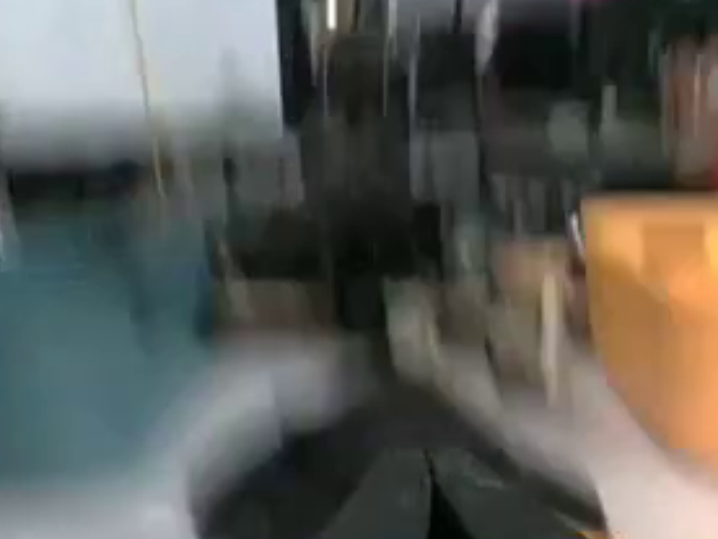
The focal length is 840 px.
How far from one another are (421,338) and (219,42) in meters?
2.024

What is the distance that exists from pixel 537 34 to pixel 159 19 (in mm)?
1113

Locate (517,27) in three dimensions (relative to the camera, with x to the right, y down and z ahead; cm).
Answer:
(45.8, -69.6, 250.3)

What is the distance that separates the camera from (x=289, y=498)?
44.4 cm

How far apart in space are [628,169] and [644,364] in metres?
0.656

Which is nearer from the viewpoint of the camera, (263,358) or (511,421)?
(511,421)

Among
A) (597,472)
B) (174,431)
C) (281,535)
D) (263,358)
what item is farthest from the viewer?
(263,358)

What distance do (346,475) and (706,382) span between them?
22.3 cm

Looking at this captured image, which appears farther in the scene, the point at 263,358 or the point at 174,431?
the point at 263,358

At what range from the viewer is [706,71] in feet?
8.094

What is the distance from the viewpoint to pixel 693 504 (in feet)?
1.641

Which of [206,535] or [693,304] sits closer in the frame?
[206,535]

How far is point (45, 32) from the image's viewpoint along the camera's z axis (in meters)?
2.535

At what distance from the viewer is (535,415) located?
65.3cm

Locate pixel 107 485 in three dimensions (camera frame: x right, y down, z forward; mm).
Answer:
(-152, 131, 497)

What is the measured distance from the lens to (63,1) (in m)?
2.517

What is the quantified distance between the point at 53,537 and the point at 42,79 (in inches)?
90.88

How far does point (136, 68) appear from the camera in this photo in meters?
2.561

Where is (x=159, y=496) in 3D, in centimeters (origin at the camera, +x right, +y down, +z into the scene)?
(-13.3, 15.2, 55.0)

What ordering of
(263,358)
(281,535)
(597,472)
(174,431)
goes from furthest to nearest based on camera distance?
(263,358) → (174,431) → (597,472) → (281,535)

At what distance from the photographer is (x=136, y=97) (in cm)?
257.5

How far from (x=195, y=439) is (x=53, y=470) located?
17.0 cm

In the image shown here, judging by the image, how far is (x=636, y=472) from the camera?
1.785 feet
